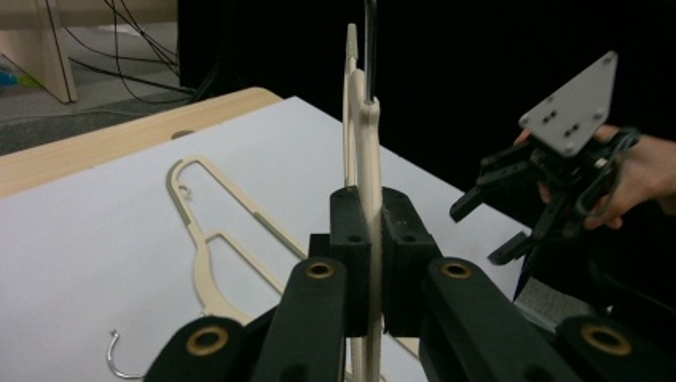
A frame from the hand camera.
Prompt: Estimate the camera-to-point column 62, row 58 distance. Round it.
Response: About 137 cm from the camera.

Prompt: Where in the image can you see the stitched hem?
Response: I don't see a stitched hem.

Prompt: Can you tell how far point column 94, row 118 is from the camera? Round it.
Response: Somewhere near 144 cm.

